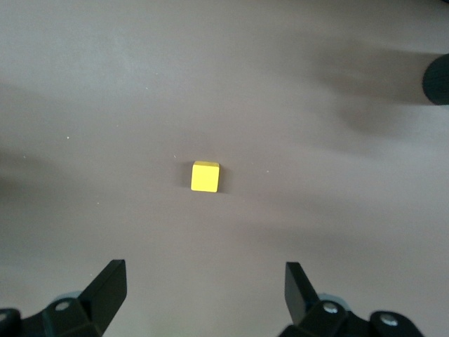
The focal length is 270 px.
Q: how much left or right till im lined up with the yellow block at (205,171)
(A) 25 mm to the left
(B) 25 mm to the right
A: A
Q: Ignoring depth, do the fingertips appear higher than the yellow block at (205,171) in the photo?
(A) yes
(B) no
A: B
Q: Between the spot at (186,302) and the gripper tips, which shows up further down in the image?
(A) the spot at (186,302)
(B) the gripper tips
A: A
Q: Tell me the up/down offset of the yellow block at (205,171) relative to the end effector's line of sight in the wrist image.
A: 15 mm up
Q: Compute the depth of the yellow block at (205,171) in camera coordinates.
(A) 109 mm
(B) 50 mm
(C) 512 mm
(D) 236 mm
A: C
